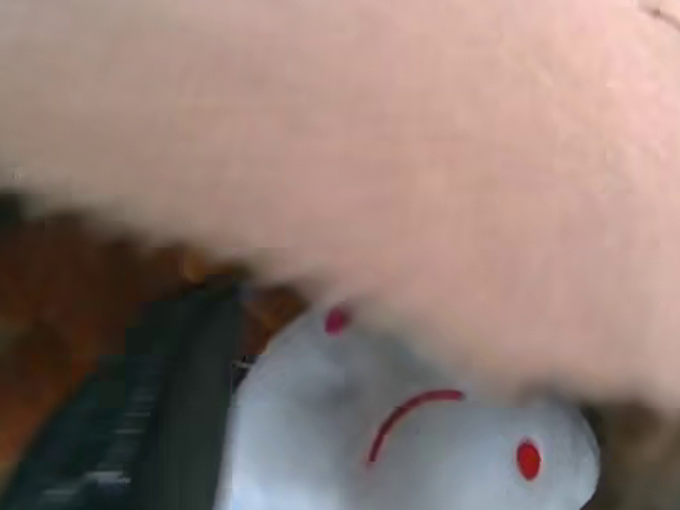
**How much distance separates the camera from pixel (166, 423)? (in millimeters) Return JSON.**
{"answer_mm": 72}

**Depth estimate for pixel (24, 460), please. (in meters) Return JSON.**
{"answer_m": 0.065}

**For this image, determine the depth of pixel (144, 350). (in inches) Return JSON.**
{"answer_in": 3.1}

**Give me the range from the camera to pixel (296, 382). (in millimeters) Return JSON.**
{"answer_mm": 133}

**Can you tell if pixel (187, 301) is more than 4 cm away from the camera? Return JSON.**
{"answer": true}

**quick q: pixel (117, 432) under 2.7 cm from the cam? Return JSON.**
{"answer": false}

